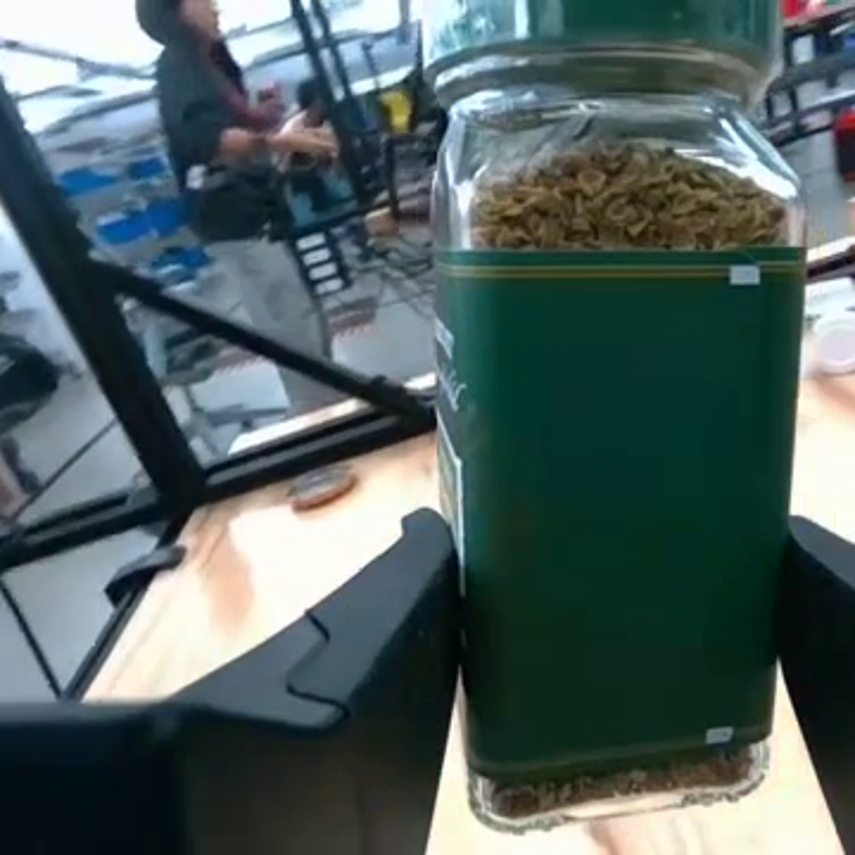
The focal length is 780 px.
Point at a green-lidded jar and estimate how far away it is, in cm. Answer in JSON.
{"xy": [623, 200], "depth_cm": 8.4}
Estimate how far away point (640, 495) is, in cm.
8.9
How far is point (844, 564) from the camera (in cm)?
8.6
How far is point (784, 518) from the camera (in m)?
0.095
